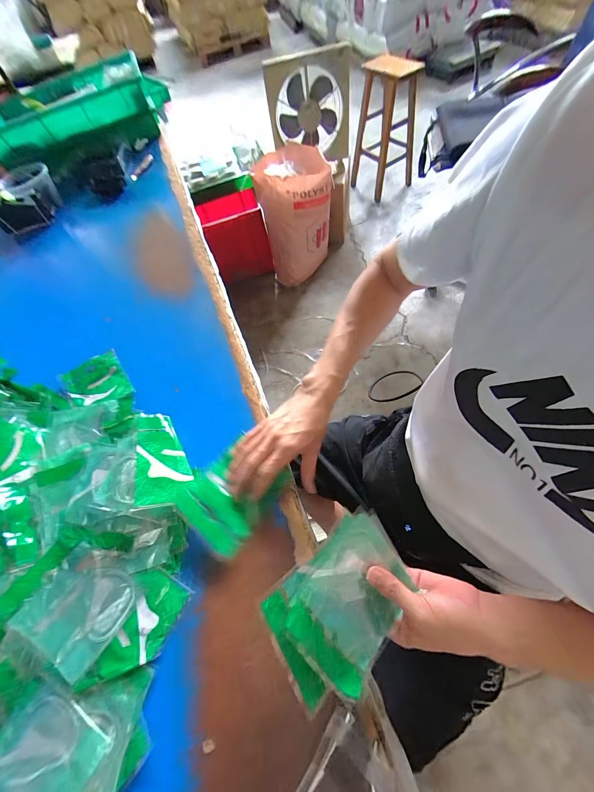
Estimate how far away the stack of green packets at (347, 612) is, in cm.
29.2
